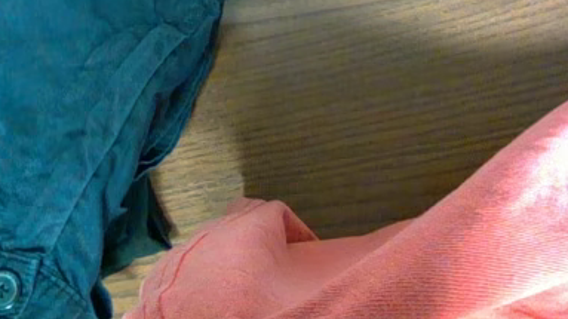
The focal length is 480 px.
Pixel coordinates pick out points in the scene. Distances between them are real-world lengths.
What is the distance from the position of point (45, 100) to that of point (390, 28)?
21.8 cm

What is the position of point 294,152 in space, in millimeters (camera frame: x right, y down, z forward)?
(6, -4, 315)

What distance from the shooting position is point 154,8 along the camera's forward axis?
9.37 inches

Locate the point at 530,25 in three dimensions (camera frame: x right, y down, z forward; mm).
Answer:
(151, -82, 321)

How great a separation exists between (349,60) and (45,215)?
210 millimetres

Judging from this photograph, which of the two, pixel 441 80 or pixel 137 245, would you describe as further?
pixel 441 80

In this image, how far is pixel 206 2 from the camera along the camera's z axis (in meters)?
0.248

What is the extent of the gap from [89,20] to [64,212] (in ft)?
0.316

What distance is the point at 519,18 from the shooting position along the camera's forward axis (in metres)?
0.323

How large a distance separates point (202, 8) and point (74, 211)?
4.69 inches

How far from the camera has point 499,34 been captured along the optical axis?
12.65 inches

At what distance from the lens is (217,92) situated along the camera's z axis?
32.7cm

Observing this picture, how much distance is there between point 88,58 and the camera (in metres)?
0.228

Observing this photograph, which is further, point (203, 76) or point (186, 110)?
point (203, 76)

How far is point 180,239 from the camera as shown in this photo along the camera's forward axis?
1.012 feet

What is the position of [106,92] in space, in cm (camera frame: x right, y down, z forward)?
(-8.5, -3.2, 22.3)

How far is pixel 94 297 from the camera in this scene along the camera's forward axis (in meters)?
0.238

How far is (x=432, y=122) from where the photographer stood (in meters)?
0.313

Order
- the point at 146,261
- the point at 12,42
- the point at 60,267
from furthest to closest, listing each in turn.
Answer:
the point at 146,261
the point at 12,42
the point at 60,267

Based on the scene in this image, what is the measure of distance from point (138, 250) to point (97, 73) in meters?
0.115

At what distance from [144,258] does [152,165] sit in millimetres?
71

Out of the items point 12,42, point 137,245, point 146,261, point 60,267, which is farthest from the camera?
point 146,261

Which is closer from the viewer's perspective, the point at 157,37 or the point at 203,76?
the point at 157,37
